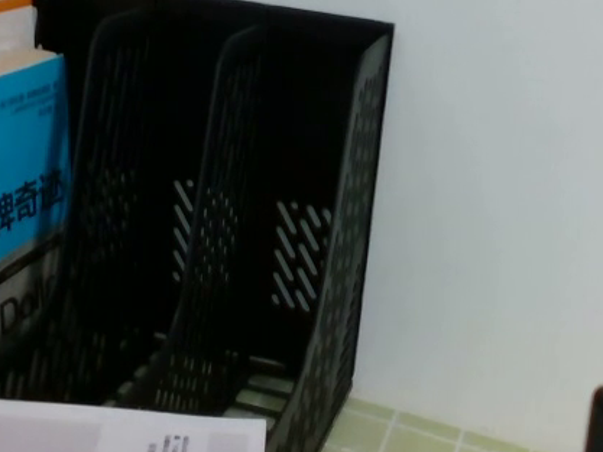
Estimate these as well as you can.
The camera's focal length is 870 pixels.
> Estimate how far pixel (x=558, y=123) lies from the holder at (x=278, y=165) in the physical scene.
Approximately 16.5 centimeters.
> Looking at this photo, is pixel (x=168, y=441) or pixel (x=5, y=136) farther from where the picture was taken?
pixel (x=5, y=136)
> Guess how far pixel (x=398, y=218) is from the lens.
Roughly 54.4 centimeters.
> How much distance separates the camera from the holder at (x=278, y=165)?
I'd say 53.4 centimeters.
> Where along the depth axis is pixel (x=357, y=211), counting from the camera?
Somewhere near 49.5 centimeters.
